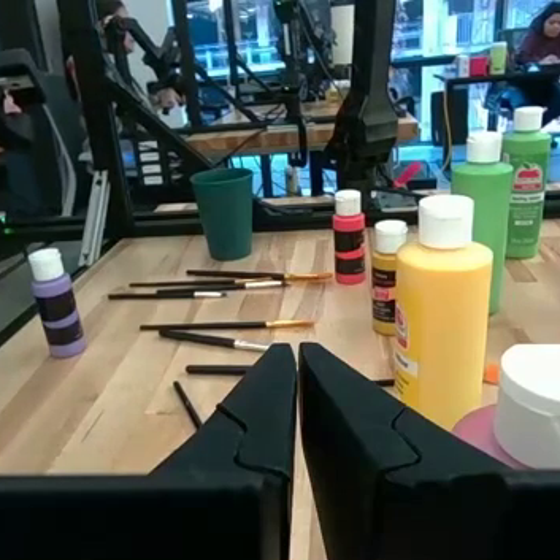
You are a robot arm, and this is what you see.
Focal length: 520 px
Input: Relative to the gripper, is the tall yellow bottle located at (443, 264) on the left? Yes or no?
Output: No.
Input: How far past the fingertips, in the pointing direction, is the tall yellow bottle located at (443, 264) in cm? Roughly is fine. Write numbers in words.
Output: Fifteen centimetres.
